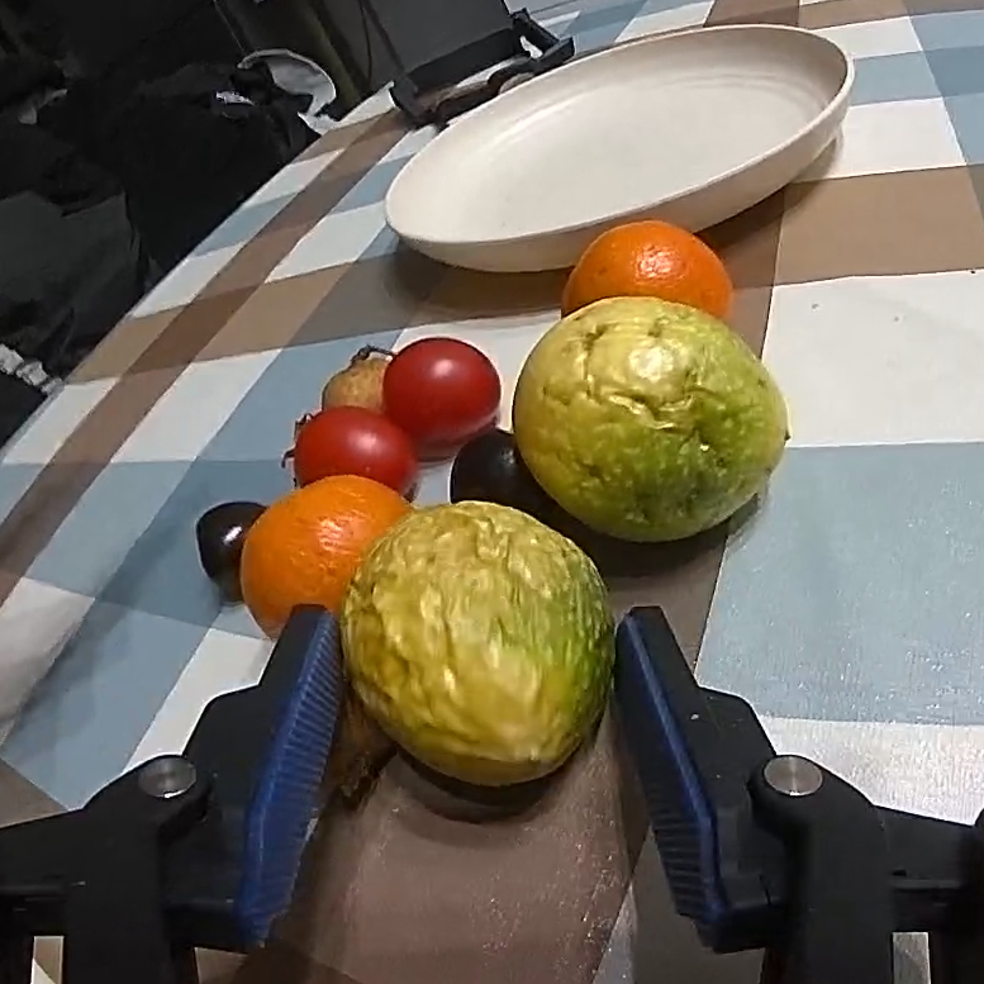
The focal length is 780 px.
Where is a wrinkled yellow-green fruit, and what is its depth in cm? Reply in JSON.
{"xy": [478, 636], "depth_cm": 10.2}
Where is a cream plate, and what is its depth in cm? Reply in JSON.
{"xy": [689, 127], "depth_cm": 30.2}
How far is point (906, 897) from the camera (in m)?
0.060
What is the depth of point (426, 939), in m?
0.114
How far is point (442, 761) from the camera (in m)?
0.105
